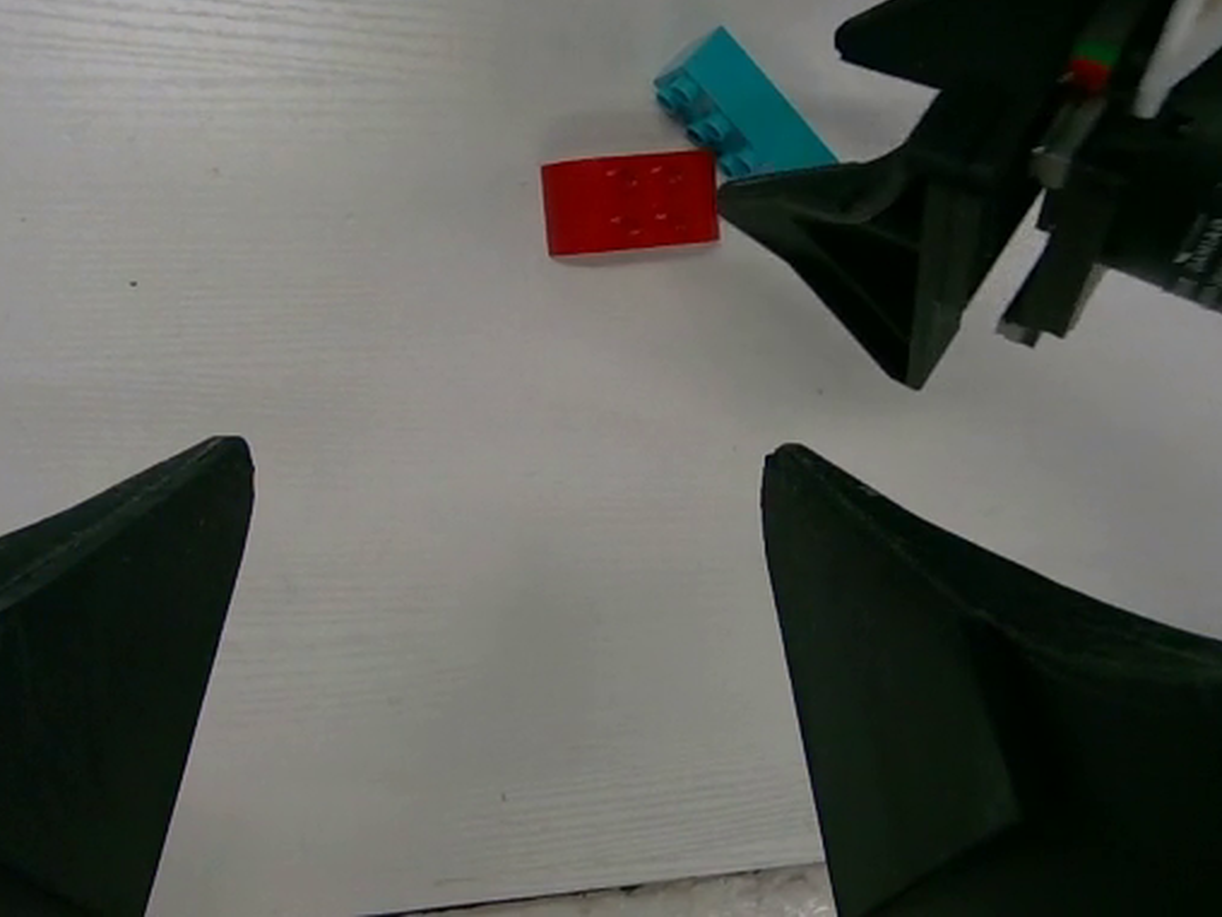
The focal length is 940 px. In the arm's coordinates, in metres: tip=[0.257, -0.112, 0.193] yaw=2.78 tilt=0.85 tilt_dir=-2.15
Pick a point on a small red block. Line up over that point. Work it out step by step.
Small red block: pixel (631, 200)
Going straight down, the gripper lands at: (398, 373)
Gap right in the picture ≈ 0.075 m
Gap up in the picture ≈ 0.058 m
Picture right, in the arm's axes = (cos(yaw), sin(yaw)) = (cos(2.78), sin(2.78)) = (-0.935, 0.354)
Picture up, in the arm's axes = (-sin(yaw), cos(yaw)) = (-0.354, -0.935)
Move = gap right · picture right + gap up · picture up = 0.075 · (-0.935, 0.354) + 0.058 · (-0.354, -0.935) = (-0.091, -0.028) m
Goal = tip + move = (0.257, -0.112) + (-0.091, -0.028) = (0.166, -0.140) m
Distance to move = √((-0.091)² + (-0.028)²) = 0.095 m
Lined up already (within 0.02 m)? 0.095 ≥ 0.02, so no
